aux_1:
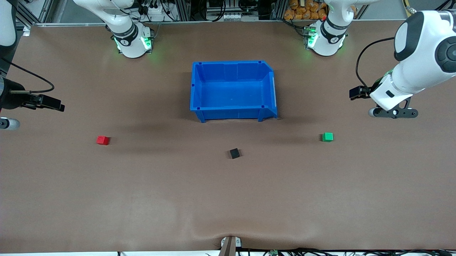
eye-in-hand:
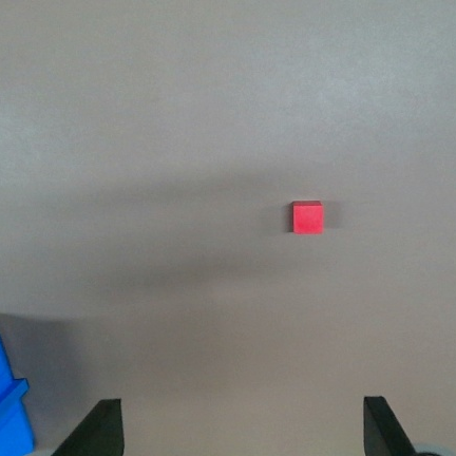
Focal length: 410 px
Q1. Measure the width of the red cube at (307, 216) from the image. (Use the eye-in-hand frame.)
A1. 37 millimetres

